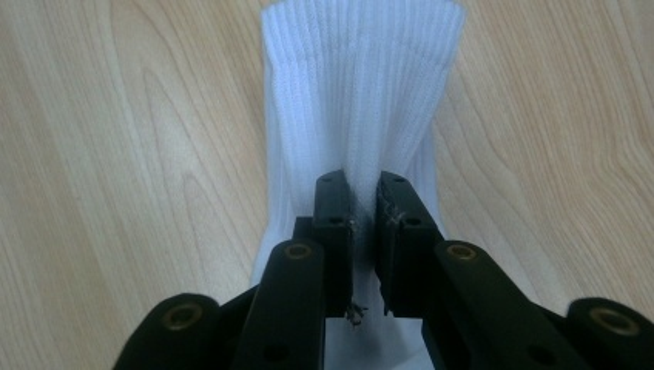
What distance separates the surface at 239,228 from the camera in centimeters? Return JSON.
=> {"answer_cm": 14.0}
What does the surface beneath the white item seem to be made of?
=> It seems to be made of light wood or a wood-look laminate.
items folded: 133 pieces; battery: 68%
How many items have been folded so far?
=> 133 pieces
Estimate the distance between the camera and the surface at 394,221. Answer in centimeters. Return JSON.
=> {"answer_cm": 7.9}
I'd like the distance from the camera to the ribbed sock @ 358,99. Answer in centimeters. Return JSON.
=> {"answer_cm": 10.3}
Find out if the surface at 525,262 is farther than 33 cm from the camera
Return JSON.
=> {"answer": false}
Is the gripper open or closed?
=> Nearly closed
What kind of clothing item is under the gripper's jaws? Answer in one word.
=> Sock
